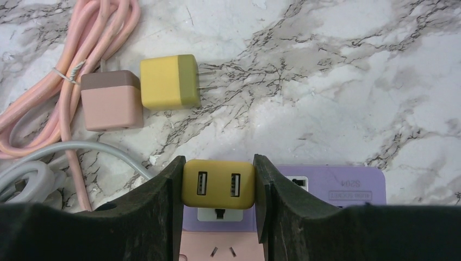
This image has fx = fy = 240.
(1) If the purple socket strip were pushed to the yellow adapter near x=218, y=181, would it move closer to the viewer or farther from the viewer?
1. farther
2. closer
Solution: 2
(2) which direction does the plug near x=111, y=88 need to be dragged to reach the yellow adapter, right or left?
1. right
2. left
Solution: 1
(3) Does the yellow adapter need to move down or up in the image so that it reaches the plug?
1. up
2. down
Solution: 1
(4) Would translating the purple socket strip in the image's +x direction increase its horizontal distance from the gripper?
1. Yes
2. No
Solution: 1
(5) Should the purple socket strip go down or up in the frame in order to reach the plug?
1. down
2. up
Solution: 2
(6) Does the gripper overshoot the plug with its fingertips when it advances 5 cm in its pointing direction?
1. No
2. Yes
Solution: 1
